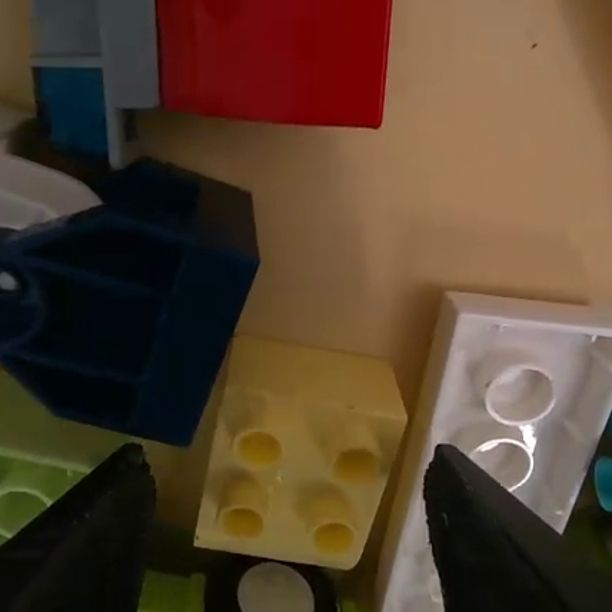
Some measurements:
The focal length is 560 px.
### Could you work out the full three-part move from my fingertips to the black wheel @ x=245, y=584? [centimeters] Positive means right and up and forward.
(-0.9, -3.9, +0.8)

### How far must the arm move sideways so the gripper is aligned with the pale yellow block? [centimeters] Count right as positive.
+0.4

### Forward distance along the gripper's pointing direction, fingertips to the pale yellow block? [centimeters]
0.5

